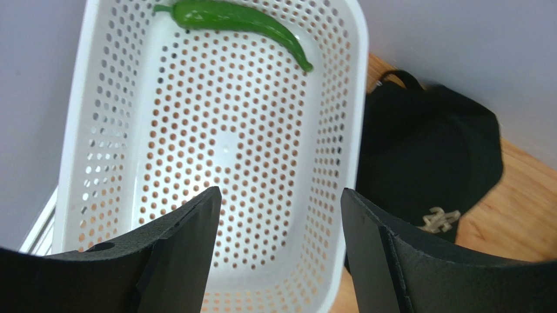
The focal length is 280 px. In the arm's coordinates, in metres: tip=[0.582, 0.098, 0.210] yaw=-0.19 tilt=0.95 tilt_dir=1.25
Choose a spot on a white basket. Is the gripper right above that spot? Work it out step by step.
White basket: pixel (200, 113)
Going straight down, the gripper lands at: (253, 184)
Offset right in the picture ~ -0.062 m
Offset up in the picture ~ 0.079 m
Picture right, in the arm's axes = (cos(yaw), sin(yaw)) = (cos(-0.19), sin(-0.19)) = (0.982, -0.189)
Picture up, in the arm's axes = (-sin(yaw), cos(yaw)) = (0.189, 0.982)
Move = offset right * picture right + offset up * picture up = -0.062 * (0.982, -0.189) + 0.079 * (0.189, 0.982) = (-0.046, 0.089) m
Target = tip + move = (0.582, 0.098) + (-0.046, 0.089) = (0.536, 0.187) m
Length of the move = sqrt((-0.046)**2 + 0.089**2) = 0.100 m
Lined up (within 0.02 m)? 0.100 >= 0.02, so no
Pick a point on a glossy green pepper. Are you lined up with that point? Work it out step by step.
Glossy green pepper: pixel (198, 14)
Going straight down, the gripper lands at: (253, 184)
Offset right in the picture ~ -0.064 m
Offset up in the picture ~ 0.174 m
Picture right, in the arm's axes = (cos(yaw), sin(yaw)) = (cos(-0.19), sin(-0.19)) = (0.982, -0.189)
Picture up, in the arm's axes = (-sin(yaw), cos(yaw)) = (0.189, 0.982)
Move = offset right * picture right + offset up * picture up = -0.064 * (0.982, -0.189) + 0.174 * (0.189, 0.982) = (-0.030, 0.183) m
Target = tip + move = (0.582, 0.098) + (-0.030, 0.183) = (0.552, 0.281) m
Length of the move = sqrt((-0.030)**2 + 0.183**2) = 0.185 m
Lined up (within 0.02 m)? 0.185 >= 0.02, so no
